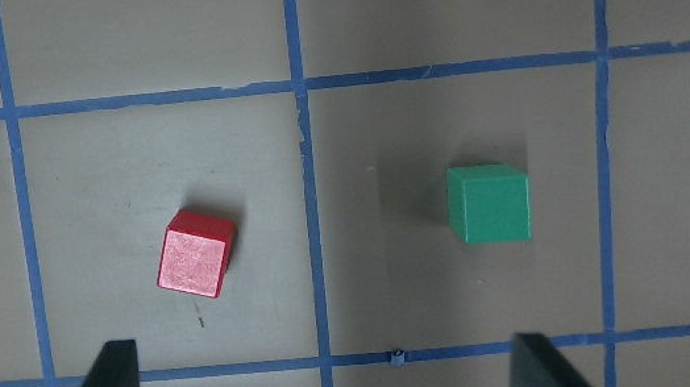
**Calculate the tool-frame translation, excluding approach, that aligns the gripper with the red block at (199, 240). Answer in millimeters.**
69mm to the left, then 58mm down.

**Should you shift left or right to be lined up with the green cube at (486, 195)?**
Right.

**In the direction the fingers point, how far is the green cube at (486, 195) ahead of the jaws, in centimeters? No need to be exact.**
About 29cm.

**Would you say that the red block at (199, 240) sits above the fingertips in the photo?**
Yes.

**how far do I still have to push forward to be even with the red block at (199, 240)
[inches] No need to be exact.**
About 12in.

